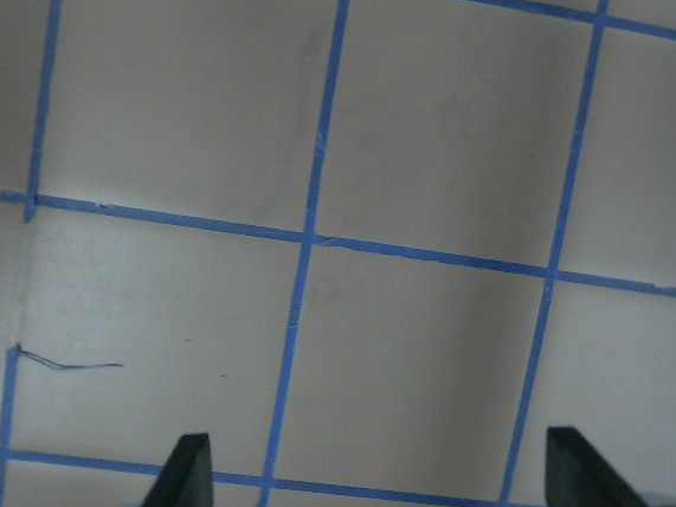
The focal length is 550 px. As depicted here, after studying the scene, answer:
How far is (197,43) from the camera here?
0.480 meters

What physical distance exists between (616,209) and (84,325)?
1.678 ft

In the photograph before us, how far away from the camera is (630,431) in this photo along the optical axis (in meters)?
0.561

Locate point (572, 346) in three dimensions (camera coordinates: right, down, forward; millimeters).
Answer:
(230, 91, 545)

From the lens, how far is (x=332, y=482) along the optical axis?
54.0cm

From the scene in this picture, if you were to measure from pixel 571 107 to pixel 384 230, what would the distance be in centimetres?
21.0

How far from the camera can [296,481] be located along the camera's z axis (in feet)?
1.762

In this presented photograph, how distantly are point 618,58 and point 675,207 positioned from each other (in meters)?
0.155

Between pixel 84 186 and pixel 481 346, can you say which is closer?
pixel 84 186

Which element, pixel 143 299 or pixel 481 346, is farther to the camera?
pixel 481 346

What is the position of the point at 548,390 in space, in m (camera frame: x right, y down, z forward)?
(0.208, 0.135, 0.548)

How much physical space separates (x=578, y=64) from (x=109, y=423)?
0.550m

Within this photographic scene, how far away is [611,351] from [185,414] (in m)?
0.419

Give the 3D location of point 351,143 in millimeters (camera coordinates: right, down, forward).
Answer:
(12, -100, 502)

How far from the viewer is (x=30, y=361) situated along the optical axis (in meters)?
0.501

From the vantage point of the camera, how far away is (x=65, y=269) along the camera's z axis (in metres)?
0.494

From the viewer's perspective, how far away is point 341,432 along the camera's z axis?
53.5cm

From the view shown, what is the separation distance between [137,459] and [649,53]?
0.615 meters

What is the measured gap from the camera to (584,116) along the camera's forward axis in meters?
0.518

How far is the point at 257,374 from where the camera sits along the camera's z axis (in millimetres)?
521

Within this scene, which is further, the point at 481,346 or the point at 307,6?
the point at 481,346
